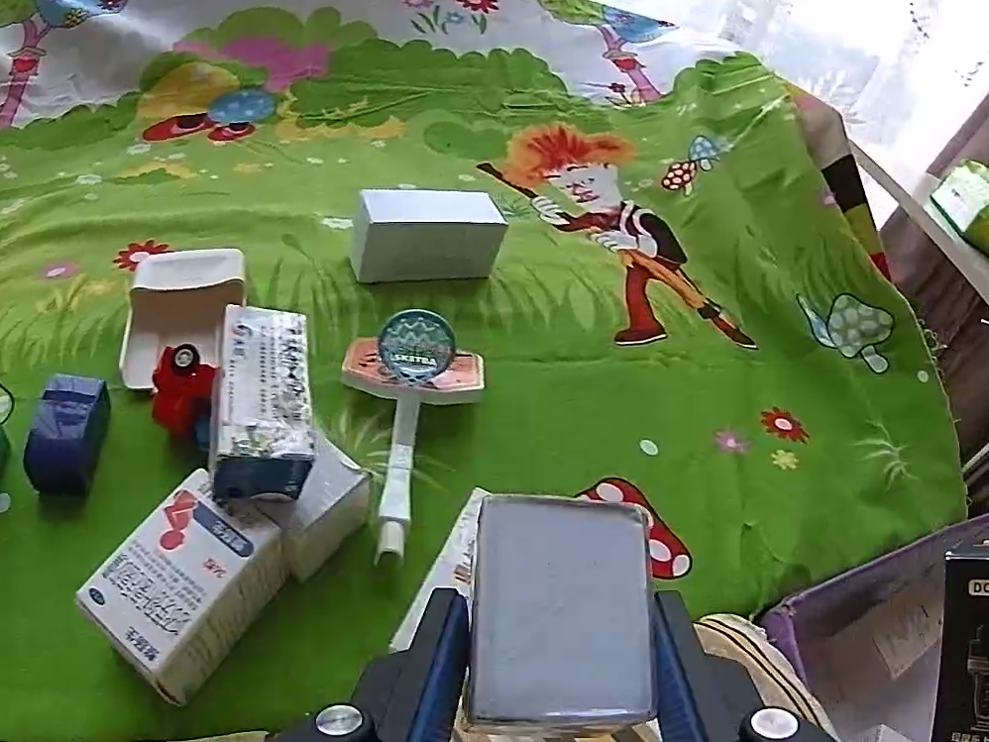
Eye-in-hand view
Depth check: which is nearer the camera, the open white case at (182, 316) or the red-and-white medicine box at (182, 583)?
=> The red-and-white medicine box
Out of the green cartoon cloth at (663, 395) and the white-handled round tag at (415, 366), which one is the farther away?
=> The green cartoon cloth
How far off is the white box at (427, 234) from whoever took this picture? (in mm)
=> 320mm
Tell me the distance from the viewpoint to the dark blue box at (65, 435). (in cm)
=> 19.0cm
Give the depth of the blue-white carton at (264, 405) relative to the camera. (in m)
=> 0.189m
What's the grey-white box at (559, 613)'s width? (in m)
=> 0.033m
